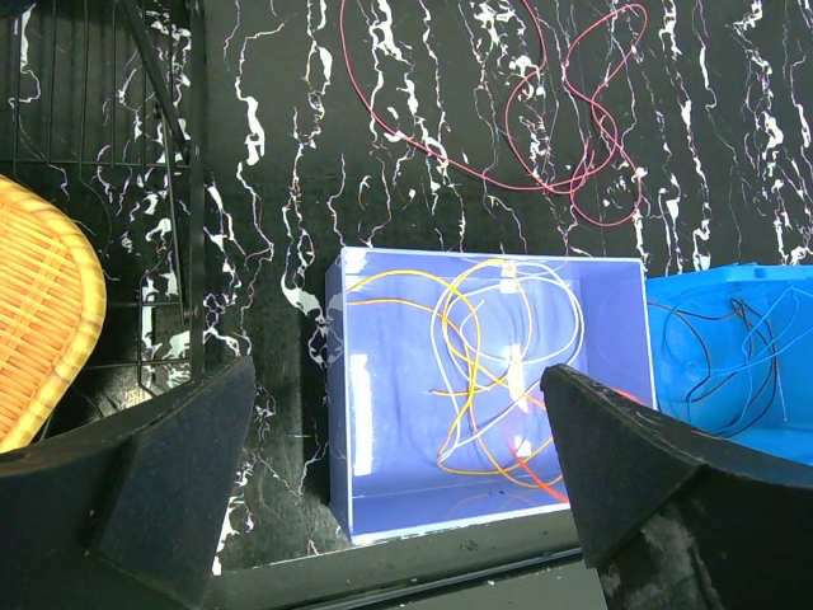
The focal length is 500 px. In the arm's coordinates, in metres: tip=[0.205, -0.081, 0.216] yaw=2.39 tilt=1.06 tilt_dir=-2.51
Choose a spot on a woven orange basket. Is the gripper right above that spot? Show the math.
Woven orange basket: pixel (52, 282)
Where the gripper would land: (309, 384)
Gap right in the picture ≈ -0.141 m
Gap up in the picture ≈ 0.048 m
Picture right, in the arm's axes = (cos(yaw), sin(yaw)) = (cos(2.39), sin(2.39)) = (-0.731, 0.683)
Picture up, in the arm's axes = (-sin(yaw), cos(yaw)) = (-0.683, -0.731)
Move = gap right × picture right + gap up × picture up = -0.141 × (-0.731, 0.683) + 0.048 × (-0.683, -0.731) = (0.070, -0.131) m
Target = tip + move = (0.205, -0.081) + (0.070, -0.131) = (0.275, -0.212) m
Length of the move = √(0.070² + (-0.131)²) = 0.149 m
Lined up (within 0.02 m)? 0.149 ≥ 0.02, so no
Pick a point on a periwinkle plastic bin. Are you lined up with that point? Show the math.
Periwinkle plastic bin: pixel (390, 489)
Where the gripper would land: (309, 384)
Gap right in the picture ≈ 0.060 m
Gap up in the picture ≈ -0.074 m
Picture right, in the arm's axes = (cos(yaw), sin(yaw)) = (cos(2.39), sin(2.39)) = (-0.731, 0.683)
Picture up, in the arm's axes = (-sin(yaw), cos(yaw)) = (-0.683, -0.731)
Move = gap right × picture right + gap up × picture up = 0.060 × (-0.731, 0.683) + (-0.074) × (-0.683, -0.731) = (0.007, 0.095) m
Target = tip + move = (0.205, -0.081) + (0.007, 0.095) = (0.212, 0.014) m
Length of the move = √(0.007² + 0.095²) = 0.095 m
Lined up (within 0.02 m)? 0.095 ≥ 0.02, so no
